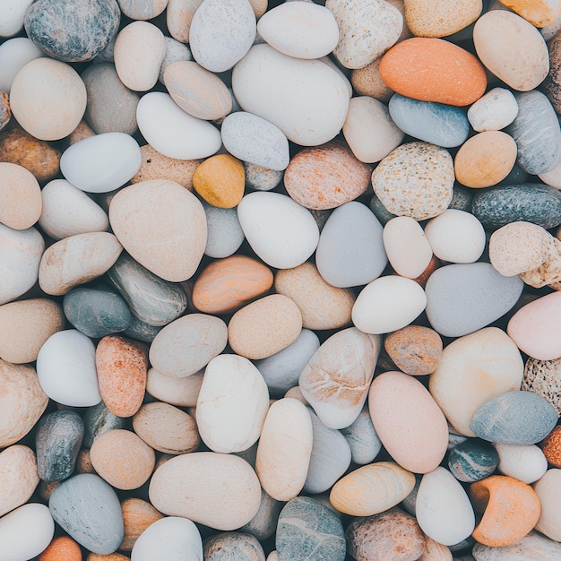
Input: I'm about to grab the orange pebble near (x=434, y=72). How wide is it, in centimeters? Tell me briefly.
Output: The orange pebble near (x=434, y=72): about 2.8 centimeters.
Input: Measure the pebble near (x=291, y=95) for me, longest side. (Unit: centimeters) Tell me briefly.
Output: Best guess, 5.6 centimeters.
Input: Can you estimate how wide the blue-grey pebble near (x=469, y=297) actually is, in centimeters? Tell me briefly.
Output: 3.2 centimeters wide.
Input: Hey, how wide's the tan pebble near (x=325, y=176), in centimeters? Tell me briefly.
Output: Probably around 3.0 centimeters.
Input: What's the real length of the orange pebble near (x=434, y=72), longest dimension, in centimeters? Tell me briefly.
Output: About 4.8 centimeters, I think.
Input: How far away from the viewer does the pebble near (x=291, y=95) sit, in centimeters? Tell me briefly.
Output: About 39.3 centimeters.
